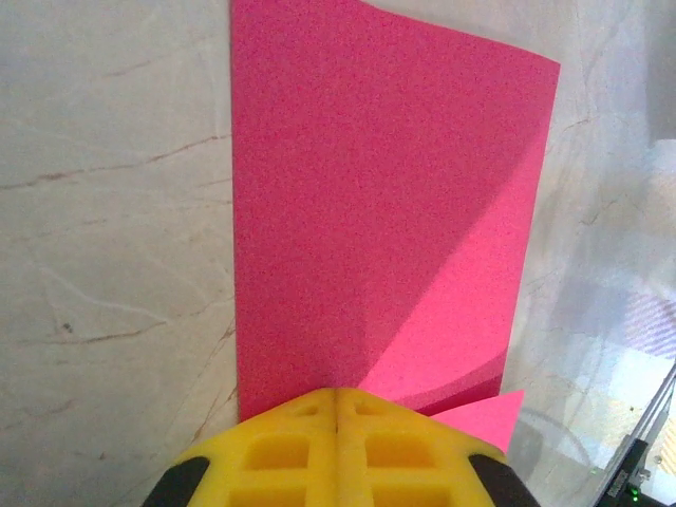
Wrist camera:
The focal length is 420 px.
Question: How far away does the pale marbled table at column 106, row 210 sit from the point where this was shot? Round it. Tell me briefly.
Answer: Its depth is about 2 inches.

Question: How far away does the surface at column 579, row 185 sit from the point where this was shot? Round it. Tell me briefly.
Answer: Its depth is about 7 inches.

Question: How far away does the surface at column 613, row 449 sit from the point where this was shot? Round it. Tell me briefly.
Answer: Its depth is about 14 inches.

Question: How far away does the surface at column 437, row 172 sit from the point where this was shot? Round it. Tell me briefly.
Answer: Its depth is about 4 inches.

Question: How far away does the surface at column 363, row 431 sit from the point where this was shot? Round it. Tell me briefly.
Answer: Its depth is about 3 inches.

